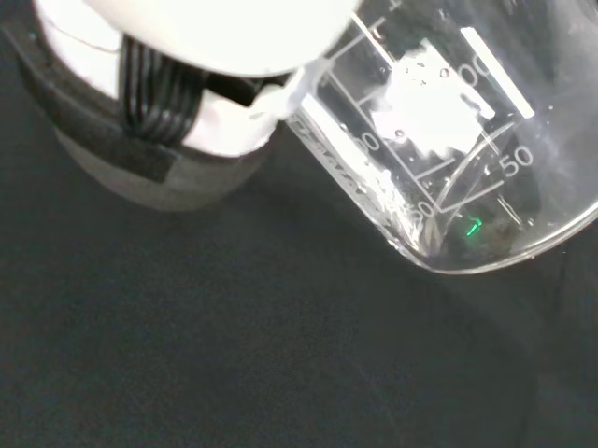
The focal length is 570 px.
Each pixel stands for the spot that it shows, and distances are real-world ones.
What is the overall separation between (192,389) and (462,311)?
0.480 feet

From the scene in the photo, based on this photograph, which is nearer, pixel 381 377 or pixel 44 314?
pixel 44 314

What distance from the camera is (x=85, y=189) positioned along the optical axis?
0.735ft

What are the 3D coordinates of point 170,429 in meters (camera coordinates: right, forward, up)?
(-0.050, 0.220, -0.079)

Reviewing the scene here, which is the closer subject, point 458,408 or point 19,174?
point 19,174

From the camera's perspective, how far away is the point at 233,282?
0.244 metres

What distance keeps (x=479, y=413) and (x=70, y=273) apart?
0.206 meters

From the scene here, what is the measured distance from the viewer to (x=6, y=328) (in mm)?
203

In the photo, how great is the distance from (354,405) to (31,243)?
151 millimetres

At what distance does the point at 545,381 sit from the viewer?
0.314 metres

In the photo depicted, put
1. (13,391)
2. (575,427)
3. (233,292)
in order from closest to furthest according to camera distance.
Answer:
1. (13,391)
2. (233,292)
3. (575,427)

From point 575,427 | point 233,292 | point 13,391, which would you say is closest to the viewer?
point 13,391

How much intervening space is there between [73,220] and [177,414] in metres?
0.085

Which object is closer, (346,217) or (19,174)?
(19,174)

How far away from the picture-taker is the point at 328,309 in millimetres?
263

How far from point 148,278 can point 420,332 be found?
0.136m

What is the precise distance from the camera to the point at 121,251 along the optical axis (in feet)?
0.740

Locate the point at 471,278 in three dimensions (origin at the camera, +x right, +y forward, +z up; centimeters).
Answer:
(9.0, 30.5, -2.9)

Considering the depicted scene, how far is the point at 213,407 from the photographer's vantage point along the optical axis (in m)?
0.229

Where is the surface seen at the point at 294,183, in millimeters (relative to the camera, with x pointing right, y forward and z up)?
(-3, 268, 20)

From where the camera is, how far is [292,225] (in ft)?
0.862

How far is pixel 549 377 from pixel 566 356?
0.019 metres

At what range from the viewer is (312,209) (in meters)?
0.269
